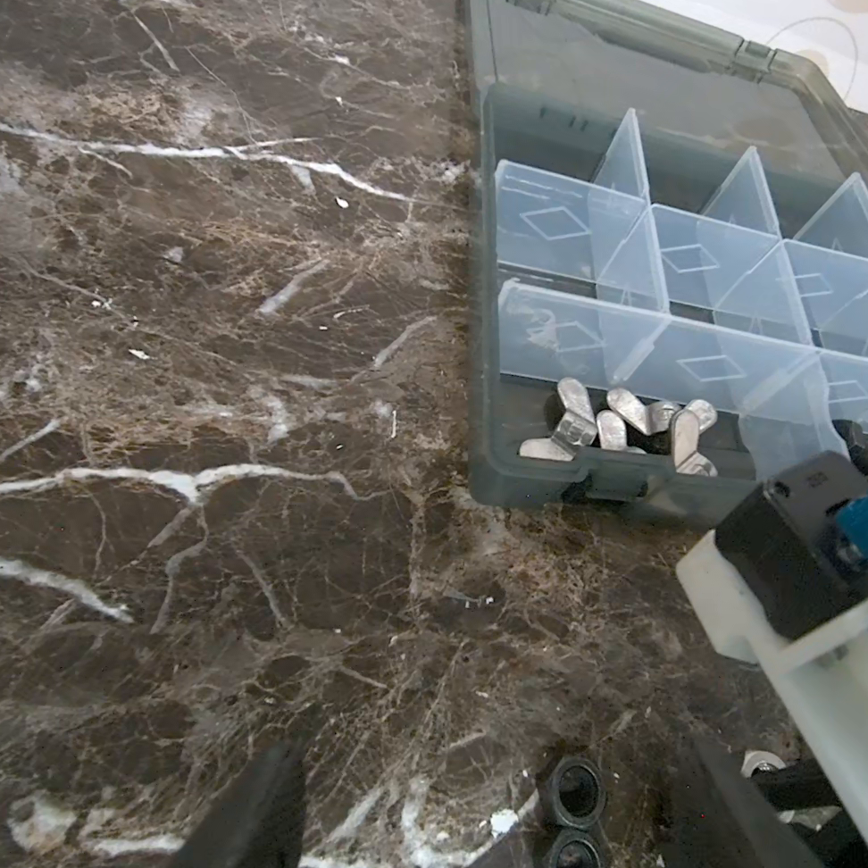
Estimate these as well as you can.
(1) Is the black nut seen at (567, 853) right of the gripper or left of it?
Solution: right
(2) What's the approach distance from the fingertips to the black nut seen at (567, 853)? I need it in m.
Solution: around 0.059 meters
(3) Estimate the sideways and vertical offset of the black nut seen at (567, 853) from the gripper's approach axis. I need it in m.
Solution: right: 0.027 meters, down: 0.120 meters
